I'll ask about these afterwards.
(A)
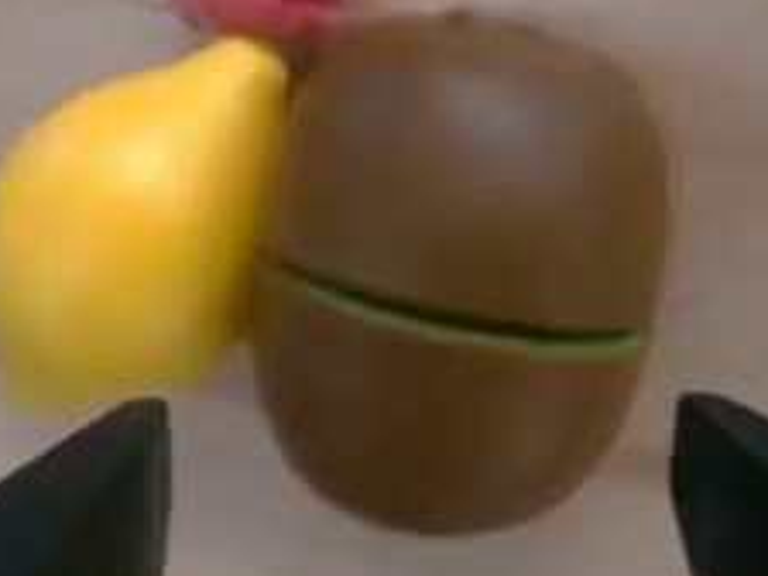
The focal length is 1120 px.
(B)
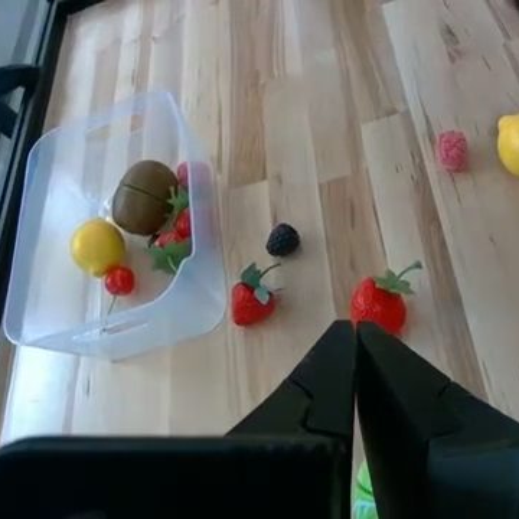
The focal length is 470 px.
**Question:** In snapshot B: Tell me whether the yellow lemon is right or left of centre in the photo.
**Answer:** left

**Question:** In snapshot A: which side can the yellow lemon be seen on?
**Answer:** left

